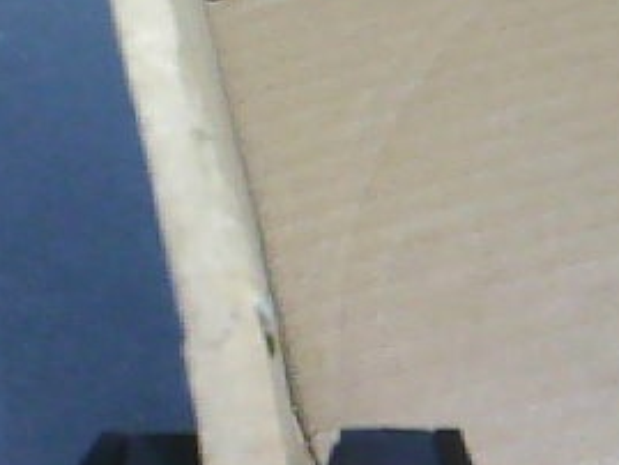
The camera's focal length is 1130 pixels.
farther target (point (233, 295), point (228, 67)) - Point (228, 67).
farther target (point (291, 54), point (148, 63)) - Point (291, 54).
farther target (point (120, 408), point (304, 84)) - Point (120, 408).
point (518, 81) distance from viewpoint - 31.6 cm.
